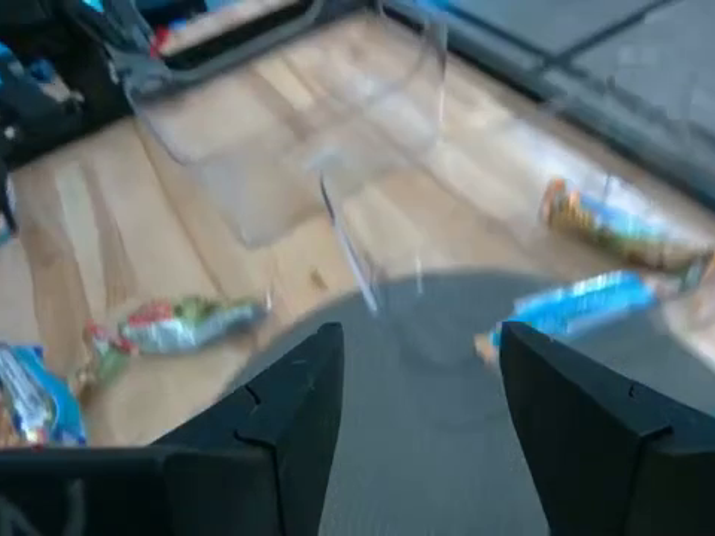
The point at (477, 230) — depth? About 39.2 centimetres
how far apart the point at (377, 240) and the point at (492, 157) About 13.9 centimetres
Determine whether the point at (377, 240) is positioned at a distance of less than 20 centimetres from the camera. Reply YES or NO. NO
